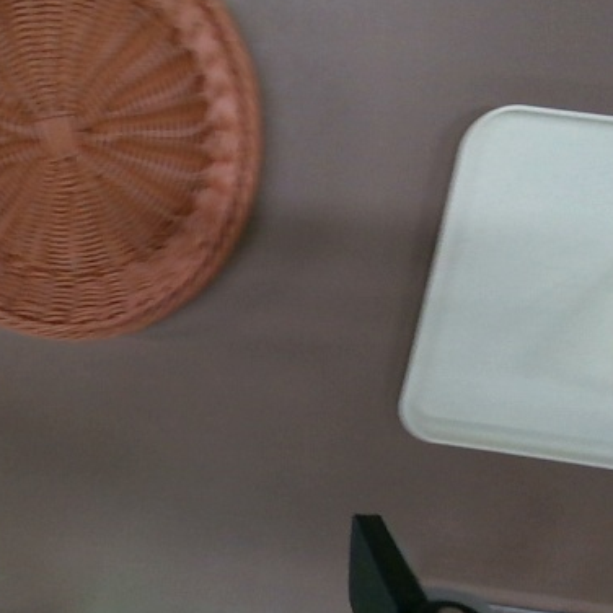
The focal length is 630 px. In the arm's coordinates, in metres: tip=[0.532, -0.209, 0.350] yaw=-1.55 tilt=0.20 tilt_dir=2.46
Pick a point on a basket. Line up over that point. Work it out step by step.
Basket: at (49, 126)
Going straight down, the gripper lands at: (257, 249)
Gap right in the picture ≈ -0.154 m
Gap up in the picture ≈ 0.093 m
Picture right, in the arm's axes = (cos(yaw), sin(yaw)) = (cos(-1.55), sin(-1.55)) = (0.021, -1.000)
Picture up, in the arm's axes = (-sin(yaw), cos(yaw)) = (1.000, 0.021)
Move = gap right × picture right + gap up × picture up = -0.154 × (0.021, -1.000) + 0.093 × (1.000, 0.021) = (0.090, 0.156) m
Goal = tip + move = (0.532, -0.209) + (0.090, 0.156) = (0.622, -0.053) m
Length of the move = √(0.090² + 0.156²) = 0.180 m
Lined up before the move (within 0.02 m)? 0.180 ≥ 0.02, so no
